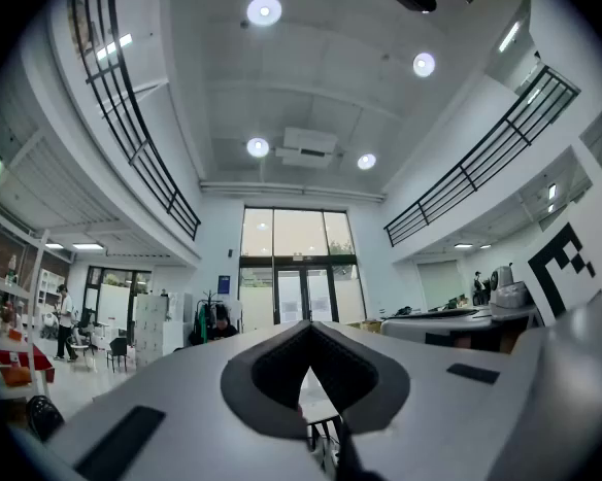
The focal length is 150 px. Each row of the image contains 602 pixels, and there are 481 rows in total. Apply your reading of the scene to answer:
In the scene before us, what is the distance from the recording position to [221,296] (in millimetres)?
3386

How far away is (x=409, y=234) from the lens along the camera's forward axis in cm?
400.9

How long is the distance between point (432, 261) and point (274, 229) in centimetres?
572.6

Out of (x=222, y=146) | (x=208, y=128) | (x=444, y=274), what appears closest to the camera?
(x=208, y=128)

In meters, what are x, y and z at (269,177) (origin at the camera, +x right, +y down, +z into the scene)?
(-1.006, -2.000, 4.733)

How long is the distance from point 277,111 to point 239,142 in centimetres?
138.3

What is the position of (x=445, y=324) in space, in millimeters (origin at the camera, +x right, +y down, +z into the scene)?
(92, 54, 68)

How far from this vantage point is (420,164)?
358.5 cm

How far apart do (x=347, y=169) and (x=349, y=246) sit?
2583mm

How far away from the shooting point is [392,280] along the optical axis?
4.249 meters

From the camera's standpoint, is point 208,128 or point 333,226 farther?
point 333,226

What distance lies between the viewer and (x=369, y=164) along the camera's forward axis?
13.677 ft

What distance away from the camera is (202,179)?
3988mm

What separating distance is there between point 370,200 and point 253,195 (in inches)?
158.85

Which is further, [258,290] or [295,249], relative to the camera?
[295,249]

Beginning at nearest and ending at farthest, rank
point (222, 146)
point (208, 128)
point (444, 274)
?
point (208, 128) < point (222, 146) < point (444, 274)

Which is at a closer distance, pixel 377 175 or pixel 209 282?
pixel 209 282

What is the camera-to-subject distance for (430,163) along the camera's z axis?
3220 millimetres

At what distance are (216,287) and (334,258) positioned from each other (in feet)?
10.940

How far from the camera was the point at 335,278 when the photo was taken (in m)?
4.402

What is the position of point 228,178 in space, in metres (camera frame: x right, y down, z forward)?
(-2.281, -1.939, 4.493)

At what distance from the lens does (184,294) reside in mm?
2961

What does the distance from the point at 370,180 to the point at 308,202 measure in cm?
249.3
